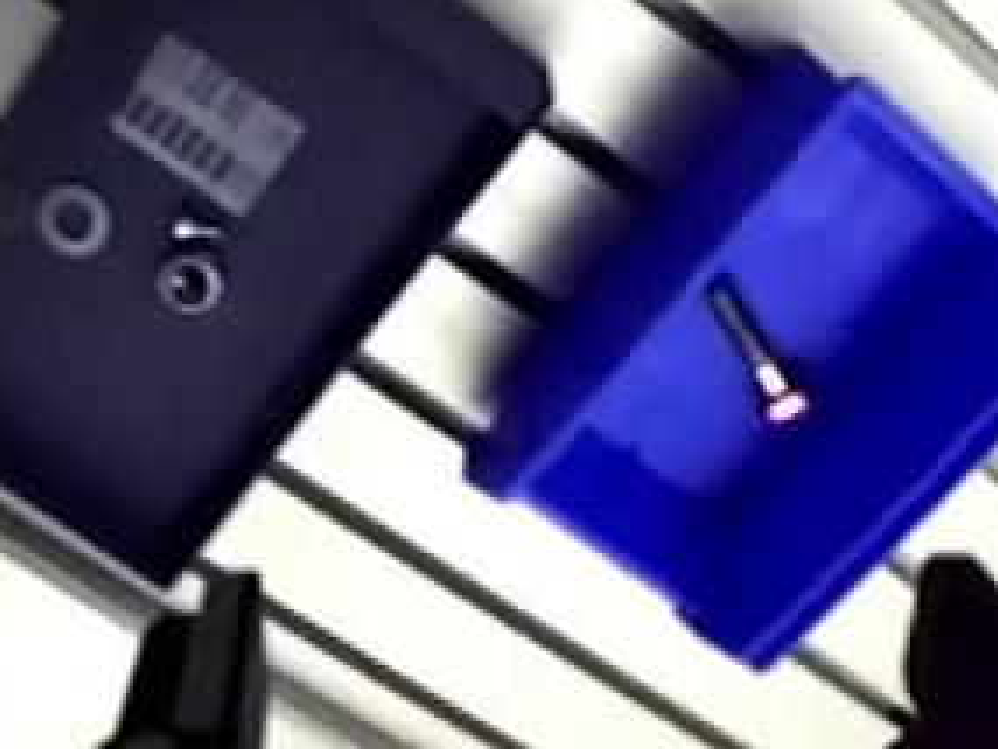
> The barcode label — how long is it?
I make the barcode label about 2.0 in.
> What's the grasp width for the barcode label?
Maybe 1.4 in.
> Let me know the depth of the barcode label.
About 15.5 in from the camera.
